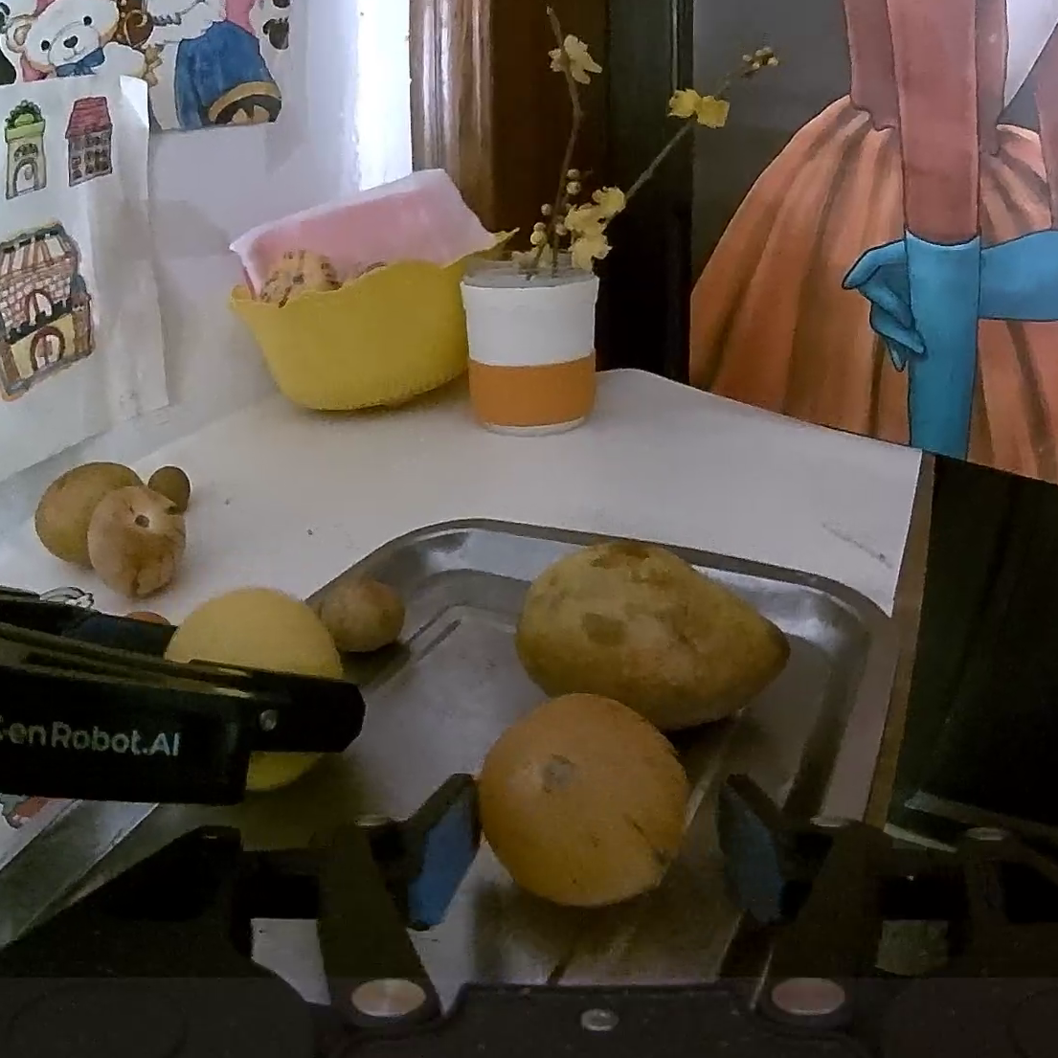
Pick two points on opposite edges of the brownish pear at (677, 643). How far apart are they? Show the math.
Physical span ≈ 7.4 cm
Endpoints: (525, 596), (777, 675)
Apparent span = √((777 − 525)² + (675 − 596)²) = 264 px
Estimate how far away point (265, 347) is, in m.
0.43
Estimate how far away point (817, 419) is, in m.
0.71
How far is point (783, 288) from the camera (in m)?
0.65
